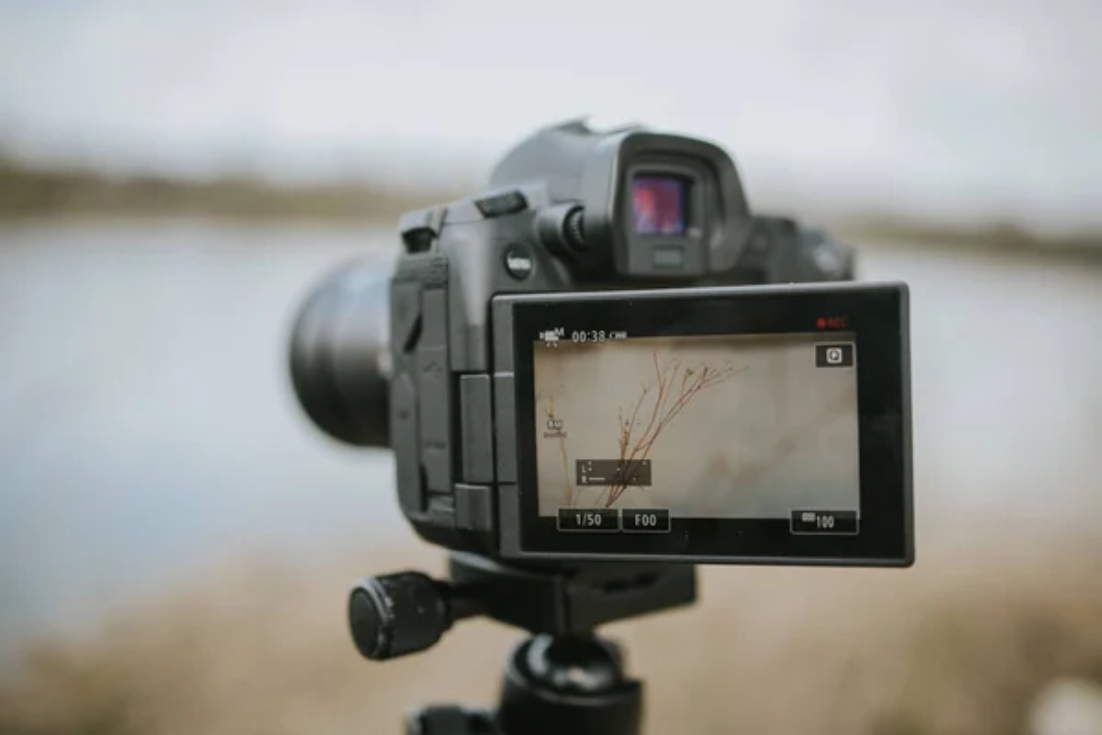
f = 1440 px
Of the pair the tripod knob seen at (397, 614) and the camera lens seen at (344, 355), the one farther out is the camera lens.
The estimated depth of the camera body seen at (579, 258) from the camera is 344 mm.
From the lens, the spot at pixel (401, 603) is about 348 mm away.
